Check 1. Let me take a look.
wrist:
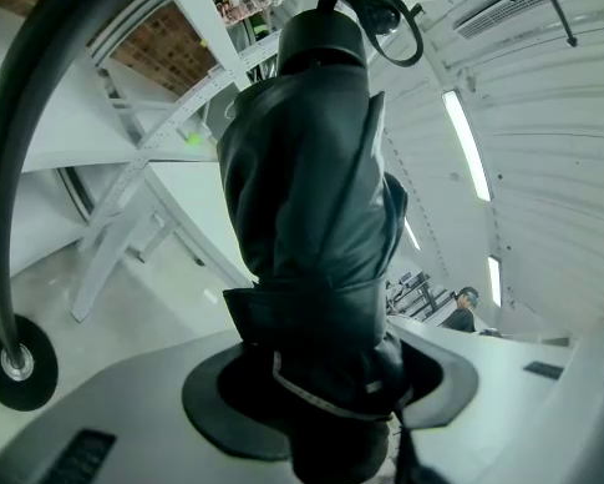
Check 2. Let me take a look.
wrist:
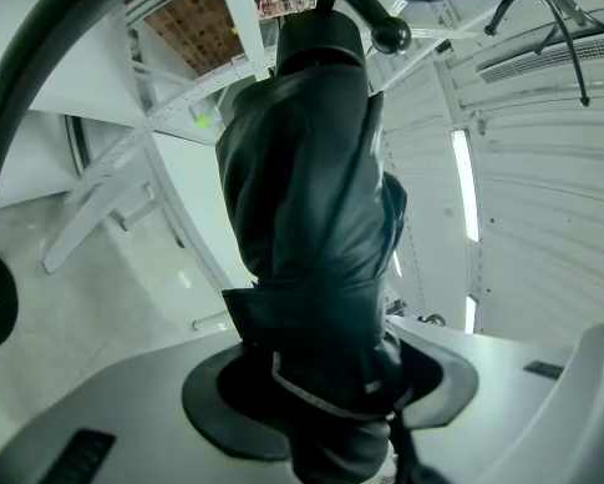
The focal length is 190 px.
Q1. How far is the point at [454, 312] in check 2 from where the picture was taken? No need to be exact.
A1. 3.1 m

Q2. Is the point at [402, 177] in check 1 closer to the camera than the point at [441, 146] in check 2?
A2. no

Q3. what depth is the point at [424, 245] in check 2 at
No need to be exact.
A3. 3.5 m

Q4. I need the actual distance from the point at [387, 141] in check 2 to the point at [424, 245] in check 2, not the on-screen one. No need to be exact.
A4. 2.3 m

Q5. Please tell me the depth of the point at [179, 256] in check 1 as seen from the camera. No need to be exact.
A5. 1.2 m

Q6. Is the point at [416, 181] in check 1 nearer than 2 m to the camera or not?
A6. no

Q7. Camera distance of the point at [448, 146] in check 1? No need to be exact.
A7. 1.9 m

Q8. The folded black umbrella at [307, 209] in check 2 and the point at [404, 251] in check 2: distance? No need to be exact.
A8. 5.2 m

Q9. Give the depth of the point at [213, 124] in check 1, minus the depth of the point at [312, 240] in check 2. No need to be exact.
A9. 1.3 m

